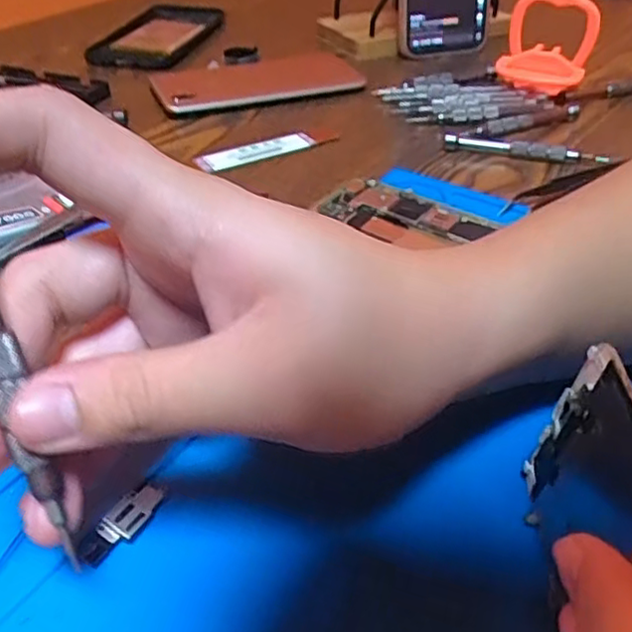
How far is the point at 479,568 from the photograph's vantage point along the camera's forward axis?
197 millimetres

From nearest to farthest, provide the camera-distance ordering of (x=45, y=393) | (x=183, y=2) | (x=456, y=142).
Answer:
1. (x=45, y=393)
2. (x=456, y=142)
3. (x=183, y=2)

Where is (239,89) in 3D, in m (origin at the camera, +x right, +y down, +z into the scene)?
(-0.063, -0.186, 0.544)

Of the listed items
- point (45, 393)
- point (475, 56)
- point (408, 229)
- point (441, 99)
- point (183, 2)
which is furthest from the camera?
point (183, 2)

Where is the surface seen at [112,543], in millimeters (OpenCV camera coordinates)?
(-62, 69, 200)

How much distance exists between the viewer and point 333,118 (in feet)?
1.546

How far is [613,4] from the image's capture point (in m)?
0.799

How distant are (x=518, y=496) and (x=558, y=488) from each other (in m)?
0.026

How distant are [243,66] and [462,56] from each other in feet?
0.643

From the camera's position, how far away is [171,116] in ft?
1.554

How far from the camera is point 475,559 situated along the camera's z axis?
0.655 feet

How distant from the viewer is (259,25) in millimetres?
653

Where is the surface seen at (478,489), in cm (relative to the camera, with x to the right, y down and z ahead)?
(5.5, 5.8, 22.3)

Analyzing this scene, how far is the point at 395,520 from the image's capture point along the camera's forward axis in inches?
8.32

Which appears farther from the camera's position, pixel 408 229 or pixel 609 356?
pixel 408 229

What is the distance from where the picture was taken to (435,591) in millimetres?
193

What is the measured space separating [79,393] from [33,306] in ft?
0.097

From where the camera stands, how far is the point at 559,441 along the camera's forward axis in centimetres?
20.1

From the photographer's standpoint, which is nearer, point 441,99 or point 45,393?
point 45,393

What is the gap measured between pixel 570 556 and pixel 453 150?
0.319 metres

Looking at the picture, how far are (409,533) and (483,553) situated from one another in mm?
23

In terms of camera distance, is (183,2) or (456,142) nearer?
(456,142)
